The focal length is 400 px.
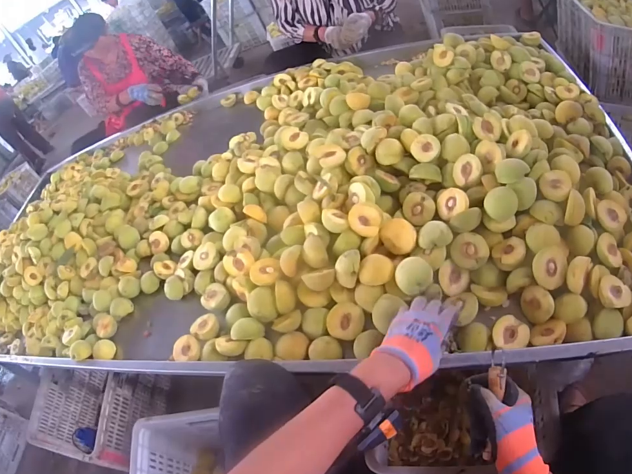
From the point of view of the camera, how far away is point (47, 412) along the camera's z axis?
3.333 feet

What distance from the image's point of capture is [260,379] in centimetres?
49.7

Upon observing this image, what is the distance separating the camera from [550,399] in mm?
604

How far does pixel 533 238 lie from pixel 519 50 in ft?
2.123

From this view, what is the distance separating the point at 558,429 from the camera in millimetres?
520

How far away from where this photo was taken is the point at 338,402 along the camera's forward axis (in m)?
0.420

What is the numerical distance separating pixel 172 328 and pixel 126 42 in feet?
5.383

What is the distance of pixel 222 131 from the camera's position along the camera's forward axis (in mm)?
1400

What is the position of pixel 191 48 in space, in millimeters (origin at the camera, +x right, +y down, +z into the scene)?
(-1437, -2354, 4272)

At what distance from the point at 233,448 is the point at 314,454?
16.2 centimetres

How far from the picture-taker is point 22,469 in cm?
115.3

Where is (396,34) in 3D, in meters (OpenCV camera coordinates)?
(0.414, -1.033, 1.792)

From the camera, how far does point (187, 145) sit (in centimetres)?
139.7

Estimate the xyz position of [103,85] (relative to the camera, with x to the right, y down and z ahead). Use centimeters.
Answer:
(-104.0, -81.6, 171.0)

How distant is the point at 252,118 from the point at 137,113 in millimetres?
831

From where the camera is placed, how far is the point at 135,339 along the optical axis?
2.697 feet
